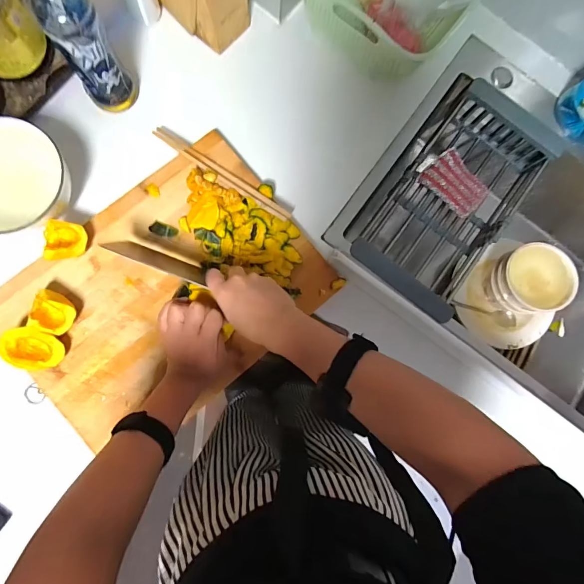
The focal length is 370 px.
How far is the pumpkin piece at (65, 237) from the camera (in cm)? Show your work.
Edges: (43, 238), (88, 238)
Real span ≈ 6.1 cm
Span in pixels = 88 - 43 = 45 px
Distance = focal length · real span / span in pixels = 370 · 6.1 / 45 = 50.2 cm
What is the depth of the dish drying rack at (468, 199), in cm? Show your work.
Edges: (520, 106), (389, 286)
Real span ≈ 39.6 cm
Span in pixels = √((520 - 389)² + (286 - 106)²) = 223 px
Distance = focal length · real span / span in pixels = 370 · 39.6 / 223 = 65.7 cm
